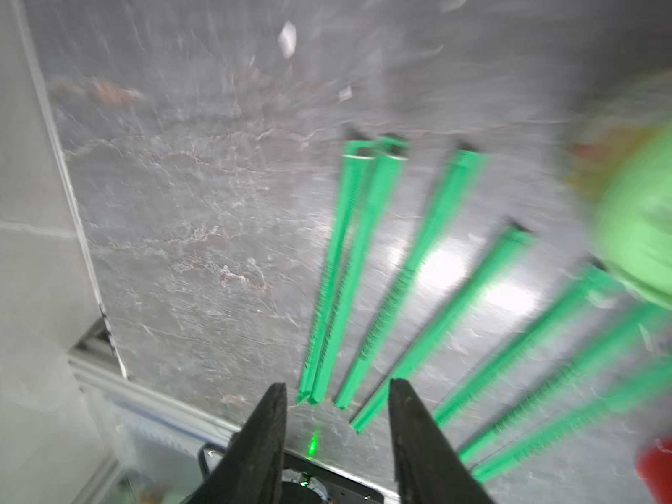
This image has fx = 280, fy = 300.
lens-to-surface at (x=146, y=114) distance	16.1 centimetres.
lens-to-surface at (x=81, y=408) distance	41.1 centimetres.
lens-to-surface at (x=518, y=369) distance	19.6 centimetres.
